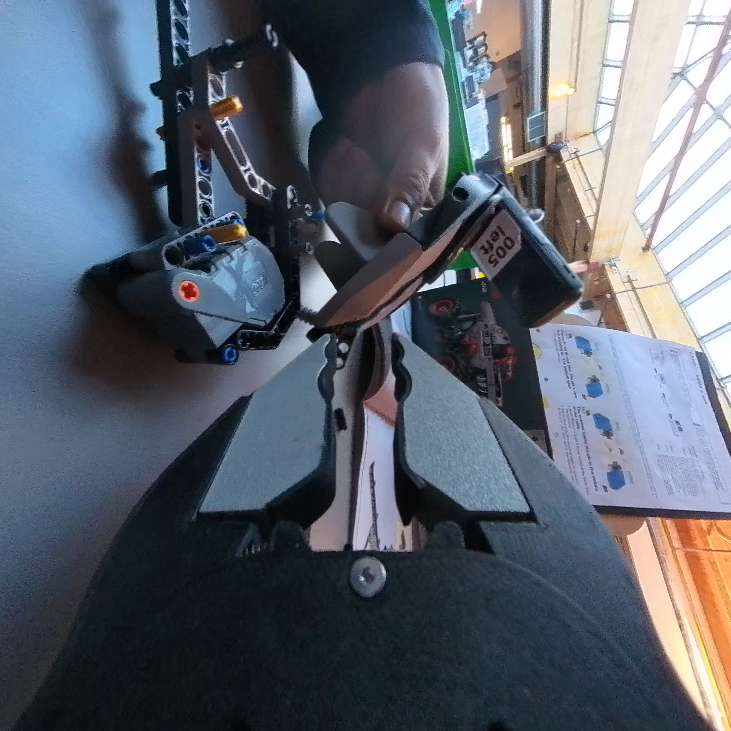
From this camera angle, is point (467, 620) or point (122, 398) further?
point (122, 398)

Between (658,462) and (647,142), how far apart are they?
643.3 cm

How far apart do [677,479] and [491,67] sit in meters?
6.79

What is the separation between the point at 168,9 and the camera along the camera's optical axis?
105 mm

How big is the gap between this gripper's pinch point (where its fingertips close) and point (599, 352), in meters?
0.53

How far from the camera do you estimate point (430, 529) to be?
7.2 cm

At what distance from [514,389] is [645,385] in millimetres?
342

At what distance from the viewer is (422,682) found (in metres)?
0.04

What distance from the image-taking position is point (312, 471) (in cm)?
7.1

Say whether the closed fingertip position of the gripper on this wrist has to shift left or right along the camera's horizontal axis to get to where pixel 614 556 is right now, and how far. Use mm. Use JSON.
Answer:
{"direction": "right", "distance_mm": 46}

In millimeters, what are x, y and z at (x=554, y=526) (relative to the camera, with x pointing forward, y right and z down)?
(61, 38, 32)

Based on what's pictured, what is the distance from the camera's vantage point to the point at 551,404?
0.47 m

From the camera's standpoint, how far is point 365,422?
239mm

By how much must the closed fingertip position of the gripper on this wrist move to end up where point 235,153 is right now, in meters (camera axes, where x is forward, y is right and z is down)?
(-0.035, -0.049, -0.067)

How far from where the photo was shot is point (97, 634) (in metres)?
0.05

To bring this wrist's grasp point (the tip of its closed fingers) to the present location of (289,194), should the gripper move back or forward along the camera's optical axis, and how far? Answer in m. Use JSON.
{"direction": "back", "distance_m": 0.020}

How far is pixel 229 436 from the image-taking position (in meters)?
0.08

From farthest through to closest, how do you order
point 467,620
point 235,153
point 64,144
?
point 235,153
point 64,144
point 467,620

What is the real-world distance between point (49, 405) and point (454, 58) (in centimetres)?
59.1

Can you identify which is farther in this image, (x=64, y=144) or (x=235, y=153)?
(x=235, y=153)

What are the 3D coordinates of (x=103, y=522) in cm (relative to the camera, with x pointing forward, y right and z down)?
(9.0, -7.7, 4.6)

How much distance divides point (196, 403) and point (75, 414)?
0.123ft

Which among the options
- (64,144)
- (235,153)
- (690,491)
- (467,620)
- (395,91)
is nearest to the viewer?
(467,620)

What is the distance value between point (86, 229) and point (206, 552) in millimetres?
104

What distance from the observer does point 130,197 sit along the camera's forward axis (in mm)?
109

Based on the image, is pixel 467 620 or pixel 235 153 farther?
pixel 235 153

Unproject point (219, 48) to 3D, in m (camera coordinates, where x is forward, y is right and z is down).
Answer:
(0.102, -0.048, -0.105)
